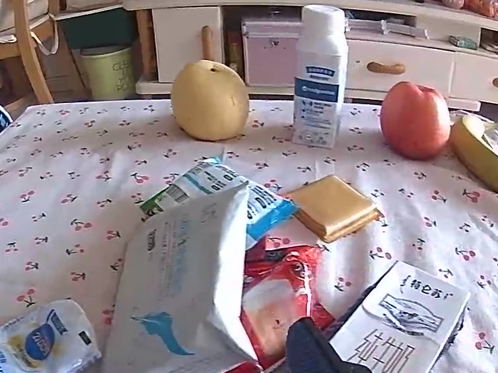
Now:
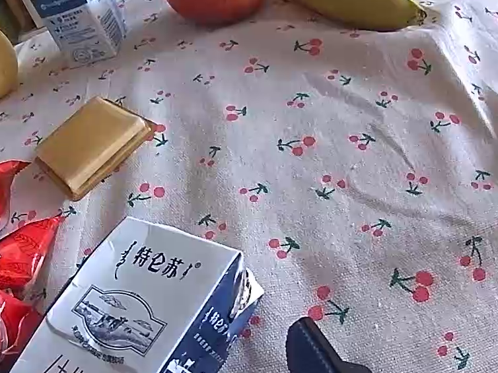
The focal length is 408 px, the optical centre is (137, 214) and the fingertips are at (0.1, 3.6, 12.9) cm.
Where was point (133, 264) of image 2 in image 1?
[410, 287]
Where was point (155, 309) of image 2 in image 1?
[433, 312]
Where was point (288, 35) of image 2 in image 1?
[458, 183]
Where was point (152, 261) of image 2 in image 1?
[423, 287]
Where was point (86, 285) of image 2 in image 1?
[383, 292]
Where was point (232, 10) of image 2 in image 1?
[425, 152]
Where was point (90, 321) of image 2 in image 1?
[392, 312]
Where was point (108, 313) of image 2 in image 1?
[403, 310]
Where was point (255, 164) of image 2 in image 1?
[445, 257]
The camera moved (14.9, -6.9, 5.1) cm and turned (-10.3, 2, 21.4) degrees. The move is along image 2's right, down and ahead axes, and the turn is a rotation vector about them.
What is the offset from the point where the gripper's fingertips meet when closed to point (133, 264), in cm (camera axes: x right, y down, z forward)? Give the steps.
In image 1: (410, 287)
Lens distortion: too large to triangulate
Depth by eye ≈ 14.6 cm
Right of the camera = (x − centre x) × depth ÷ focal length = (133 − 137) × 14.6 ÷ 408 = -0.1 cm
Down from the camera = (y − centre y) × depth ÷ focal length = (264 − 214) × 14.6 ÷ 408 = 1.8 cm
From the fingertips = (right, down, depth) − fingertips = (-0.1, 1.8, 14.6) − (0.1, 3.6, 12.9) = (-0.2, -1.8, 1.7) cm
Would closing now pinch that exact spot? no
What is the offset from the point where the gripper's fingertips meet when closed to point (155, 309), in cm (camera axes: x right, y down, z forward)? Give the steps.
In image 1: (433, 312)
Lens distortion: too large to triangulate
Depth by eye ≈ 12.7 cm
Right of the camera = (x − centre x) × depth ÷ focal length = (155 − 137) × 12.7 ÷ 408 = 0.6 cm
Down from the camera = (y − centre y) × depth ÷ focal length = (309 − 214) × 12.7 ÷ 408 = 3.0 cm
From the fingertips = (right, down, depth) − fingertips = (0.6, 3.0, 12.7) − (0.1, 3.6, 12.9) = (0.5, -0.6, -0.2) cm
Would closing now pinch that exact spot? yes
